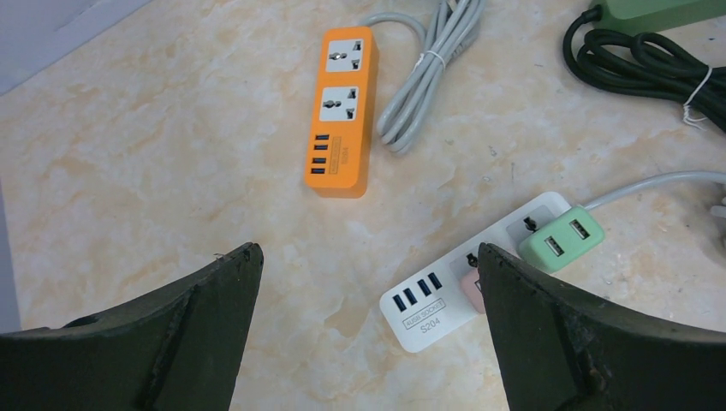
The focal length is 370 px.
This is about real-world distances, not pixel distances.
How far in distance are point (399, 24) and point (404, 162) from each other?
149 millimetres

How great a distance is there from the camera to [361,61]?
0.334 m

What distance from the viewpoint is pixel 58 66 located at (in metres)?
0.474

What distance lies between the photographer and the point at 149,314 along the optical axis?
0.256 ft

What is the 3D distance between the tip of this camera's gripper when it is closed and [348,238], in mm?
180

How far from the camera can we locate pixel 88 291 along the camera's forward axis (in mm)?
377

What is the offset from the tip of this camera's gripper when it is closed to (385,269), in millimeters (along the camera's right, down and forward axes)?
(14, 35, 165)

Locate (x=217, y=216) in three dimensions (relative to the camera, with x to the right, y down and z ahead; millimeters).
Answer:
(-150, 11, 364)

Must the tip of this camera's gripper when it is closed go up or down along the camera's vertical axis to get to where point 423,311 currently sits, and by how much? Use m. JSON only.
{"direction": "down", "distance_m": 0.058}

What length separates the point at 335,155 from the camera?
1.040ft

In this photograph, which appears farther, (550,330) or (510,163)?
(510,163)

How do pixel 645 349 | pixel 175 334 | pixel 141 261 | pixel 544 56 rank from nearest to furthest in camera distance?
1. pixel 645 349
2. pixel 175 334
3. pixel 544 56
4. pixel 141 261

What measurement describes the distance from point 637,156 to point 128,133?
50.6cm

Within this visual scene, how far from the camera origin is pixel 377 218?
327 millimetres

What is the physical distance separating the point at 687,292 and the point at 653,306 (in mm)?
25

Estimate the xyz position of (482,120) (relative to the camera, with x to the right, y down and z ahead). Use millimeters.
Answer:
(100, -76, 327)

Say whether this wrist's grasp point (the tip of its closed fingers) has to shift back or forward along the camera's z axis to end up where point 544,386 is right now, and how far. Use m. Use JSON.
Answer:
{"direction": "back", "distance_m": 0.055}

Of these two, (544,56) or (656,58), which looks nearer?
(656,58)

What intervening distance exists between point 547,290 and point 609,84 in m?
0.270

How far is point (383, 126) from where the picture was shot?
30.0cm

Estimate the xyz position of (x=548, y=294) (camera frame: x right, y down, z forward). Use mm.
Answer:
(46, 23, 95)

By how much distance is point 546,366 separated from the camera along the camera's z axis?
93 millimetres

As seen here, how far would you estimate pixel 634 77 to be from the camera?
0.937 feet

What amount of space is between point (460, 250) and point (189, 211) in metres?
0.270

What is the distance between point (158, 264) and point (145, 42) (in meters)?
0.278

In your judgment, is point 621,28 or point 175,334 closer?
point 175,334

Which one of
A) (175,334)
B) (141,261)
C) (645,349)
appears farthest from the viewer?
(141,261)
